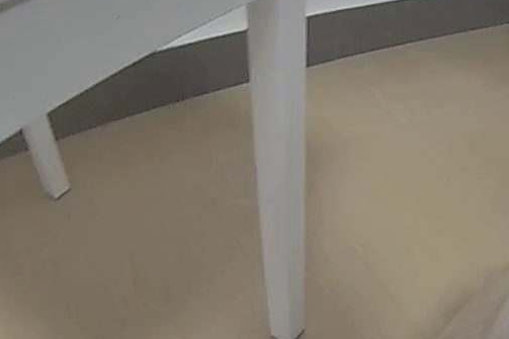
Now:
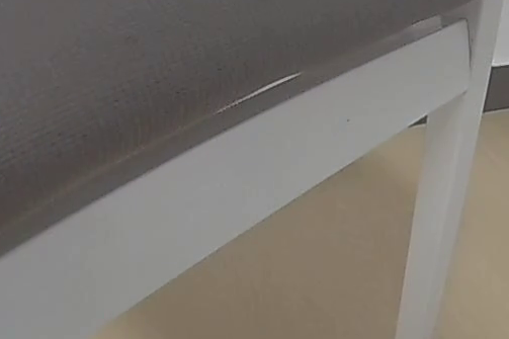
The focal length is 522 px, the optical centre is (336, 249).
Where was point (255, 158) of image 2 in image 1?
[5, 55]
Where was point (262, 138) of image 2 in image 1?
[10, 32]
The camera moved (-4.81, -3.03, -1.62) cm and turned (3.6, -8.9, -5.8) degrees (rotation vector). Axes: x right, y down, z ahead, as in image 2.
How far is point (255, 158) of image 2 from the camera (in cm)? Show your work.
Match in image 1: (5, 55)
Lens distortion: too large to triangulate
Estimated depth ≈ 17.9 cm
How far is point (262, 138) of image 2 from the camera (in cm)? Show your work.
Match in image 1: (10, 32)
Lens distortion: too large to triangulate
Estimated depth ≈ 17.8 cm
